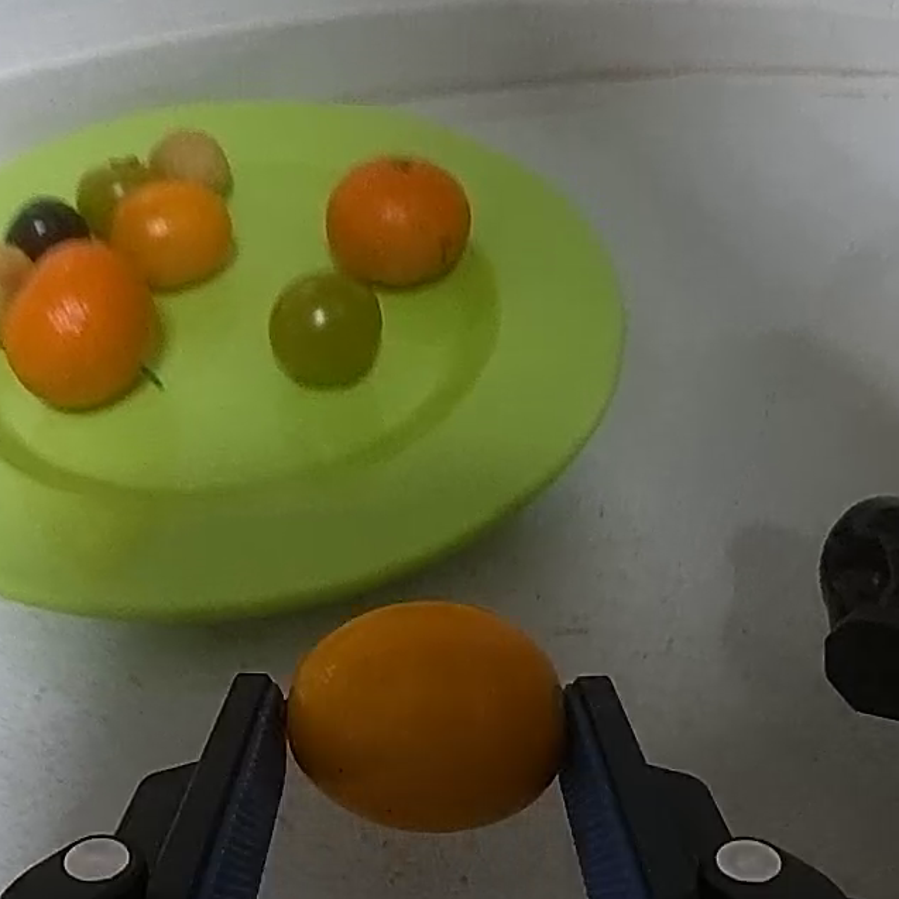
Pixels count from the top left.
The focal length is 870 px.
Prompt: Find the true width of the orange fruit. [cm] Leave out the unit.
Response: 3.7

